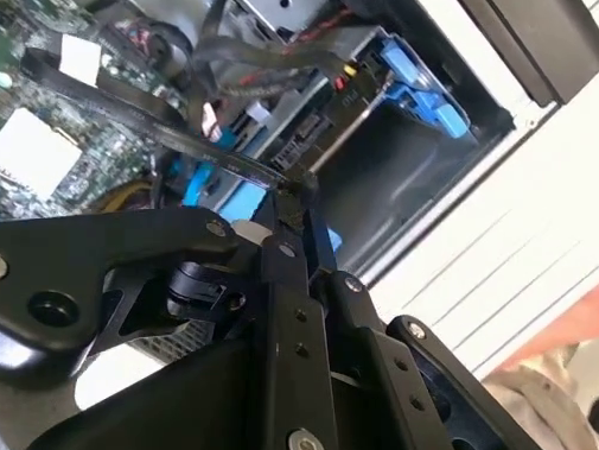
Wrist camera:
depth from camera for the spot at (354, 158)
~29.5 cm.
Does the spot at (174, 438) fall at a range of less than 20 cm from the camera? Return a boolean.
True
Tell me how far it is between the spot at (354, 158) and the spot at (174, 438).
~24.8 cm.
